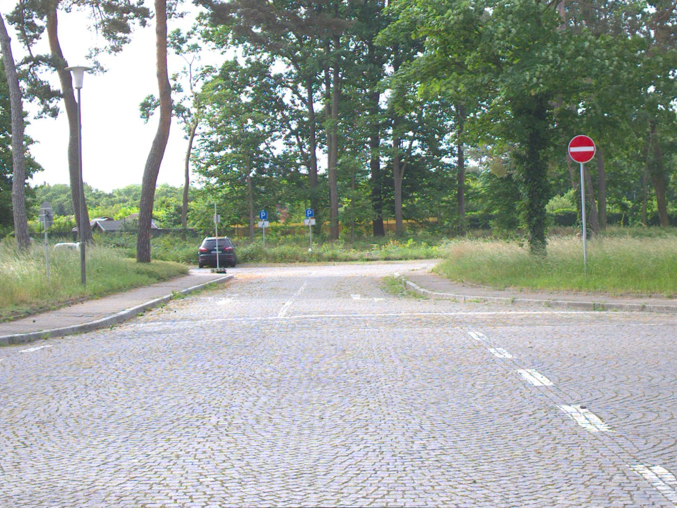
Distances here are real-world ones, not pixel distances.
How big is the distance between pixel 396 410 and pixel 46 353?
26.8ft

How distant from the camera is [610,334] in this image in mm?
19837

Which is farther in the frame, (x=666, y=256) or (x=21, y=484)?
(x=666, y=256)

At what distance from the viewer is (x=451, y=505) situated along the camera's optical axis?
789cm

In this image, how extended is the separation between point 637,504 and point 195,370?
8.45 meters

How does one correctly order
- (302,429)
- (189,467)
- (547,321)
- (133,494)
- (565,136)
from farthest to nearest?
1. (565,136)
2. (547,321)
3. (302,429)
4. (189,467)
5. (133,494)

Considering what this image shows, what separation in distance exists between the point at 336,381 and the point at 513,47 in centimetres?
1936

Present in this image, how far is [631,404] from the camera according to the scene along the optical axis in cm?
1207

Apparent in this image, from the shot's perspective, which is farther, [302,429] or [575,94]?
[575,94]

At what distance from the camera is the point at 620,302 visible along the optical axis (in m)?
27.4

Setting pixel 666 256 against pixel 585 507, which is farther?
pixel 666 256

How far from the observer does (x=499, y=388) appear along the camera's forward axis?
13.3 metres

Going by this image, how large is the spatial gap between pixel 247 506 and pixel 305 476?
101cm

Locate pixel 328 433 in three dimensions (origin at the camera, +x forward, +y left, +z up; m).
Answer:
(10.68, 0.07, -1.31)

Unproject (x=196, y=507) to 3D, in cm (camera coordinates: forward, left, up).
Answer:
(793, 78, -138)

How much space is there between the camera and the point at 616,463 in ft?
30.2

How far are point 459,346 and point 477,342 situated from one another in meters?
0.77

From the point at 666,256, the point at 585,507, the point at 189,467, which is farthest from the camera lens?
the point at 666,256

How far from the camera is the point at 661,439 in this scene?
33.3 ft

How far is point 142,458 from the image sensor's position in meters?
9.65

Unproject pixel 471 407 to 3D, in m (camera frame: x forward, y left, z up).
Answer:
(12.07, -1.11, -1.26)

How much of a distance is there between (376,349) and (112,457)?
8490mm

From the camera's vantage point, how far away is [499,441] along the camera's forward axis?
10158mm
